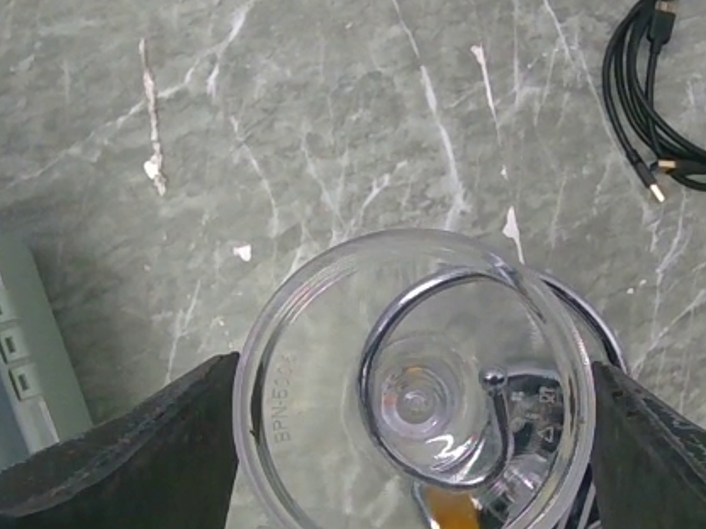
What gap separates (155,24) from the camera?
1.686 ft

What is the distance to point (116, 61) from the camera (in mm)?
514

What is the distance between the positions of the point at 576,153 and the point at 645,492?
0.417 metres

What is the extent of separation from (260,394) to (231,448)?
11 mm

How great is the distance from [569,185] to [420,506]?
1.268 ft

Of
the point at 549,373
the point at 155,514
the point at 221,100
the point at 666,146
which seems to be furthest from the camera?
the point at 221,100

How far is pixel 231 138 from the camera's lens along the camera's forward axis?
1.654 feet

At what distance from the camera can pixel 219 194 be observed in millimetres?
501

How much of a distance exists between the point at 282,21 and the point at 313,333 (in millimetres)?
407

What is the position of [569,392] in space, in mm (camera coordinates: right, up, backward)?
(40, -24, -132)

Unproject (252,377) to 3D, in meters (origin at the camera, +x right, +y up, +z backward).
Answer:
(-0.019, -0.021, -0.142)

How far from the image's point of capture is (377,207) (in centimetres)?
49.4

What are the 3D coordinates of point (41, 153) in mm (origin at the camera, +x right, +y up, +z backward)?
(-202, 72, -512)

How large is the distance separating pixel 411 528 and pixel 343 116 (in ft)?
1.290

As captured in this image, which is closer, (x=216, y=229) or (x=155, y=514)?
(x=155, y=514)

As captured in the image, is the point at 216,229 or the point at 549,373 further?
the point at 216,229

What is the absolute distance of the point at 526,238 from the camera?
1.590ft

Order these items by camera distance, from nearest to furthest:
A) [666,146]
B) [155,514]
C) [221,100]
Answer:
1. [155,514]
2. [666,146]
3. [221,100]

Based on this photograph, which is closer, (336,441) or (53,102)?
(336,441)

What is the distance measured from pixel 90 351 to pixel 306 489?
0.394m

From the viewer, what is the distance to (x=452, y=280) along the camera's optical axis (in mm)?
141

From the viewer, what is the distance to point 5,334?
387mm

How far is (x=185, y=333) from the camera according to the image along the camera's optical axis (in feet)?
1.626
